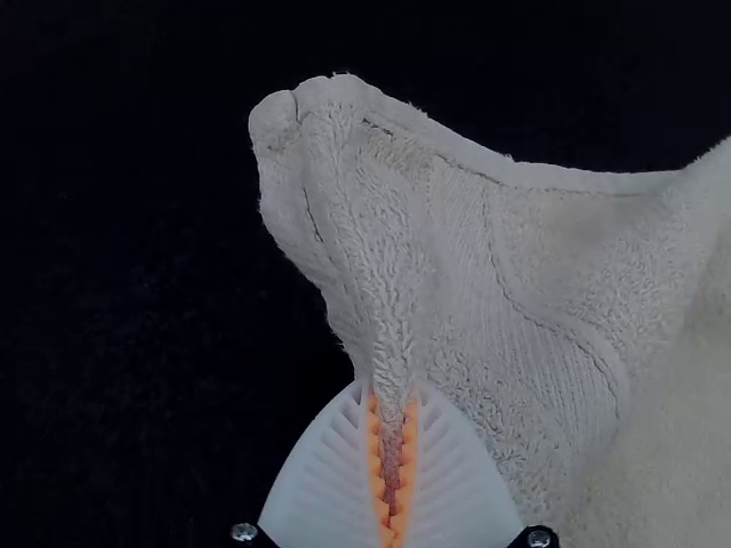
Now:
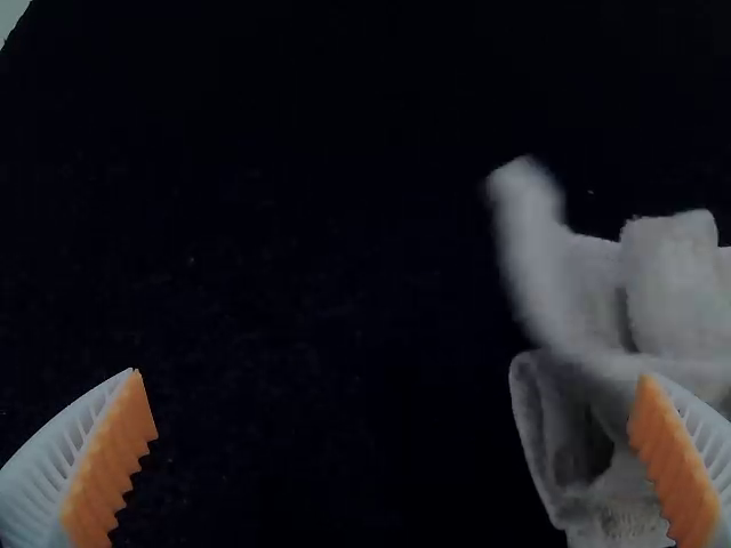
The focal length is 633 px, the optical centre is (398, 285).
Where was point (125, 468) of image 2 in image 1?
on the gripper
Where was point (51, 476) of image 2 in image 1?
on the gripper
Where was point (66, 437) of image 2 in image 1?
on the gripper
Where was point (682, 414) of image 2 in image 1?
on the gripper
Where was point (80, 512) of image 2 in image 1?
on the gripper
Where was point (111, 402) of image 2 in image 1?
on the gripper
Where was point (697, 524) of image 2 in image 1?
on the gripper
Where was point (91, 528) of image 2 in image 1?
on the gripper
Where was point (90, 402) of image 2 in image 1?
on the gripper
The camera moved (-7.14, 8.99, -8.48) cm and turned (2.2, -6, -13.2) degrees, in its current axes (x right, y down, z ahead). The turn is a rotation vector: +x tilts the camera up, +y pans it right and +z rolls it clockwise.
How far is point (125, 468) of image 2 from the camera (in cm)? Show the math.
Same point in image 1: it moves with the camera, so can't triangulate
Depth by eye ≈ 10.4 cm
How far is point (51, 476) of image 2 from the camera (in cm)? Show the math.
Same point in image 1: it moves with the camera, so can't triangulate
Depth by eye ≈ 8.1 cm
